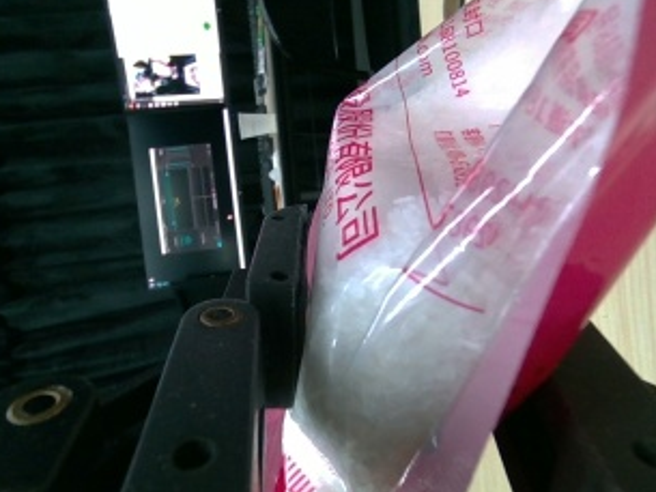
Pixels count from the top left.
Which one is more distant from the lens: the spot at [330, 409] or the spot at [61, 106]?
the spot at [61, 106]

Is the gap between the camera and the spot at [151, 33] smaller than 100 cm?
no

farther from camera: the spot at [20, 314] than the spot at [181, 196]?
yes

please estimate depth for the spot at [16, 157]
212 cm

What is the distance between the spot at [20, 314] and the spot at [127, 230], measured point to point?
66 cm

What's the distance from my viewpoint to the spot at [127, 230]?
220 cm

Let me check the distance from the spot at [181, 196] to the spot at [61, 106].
85 cm

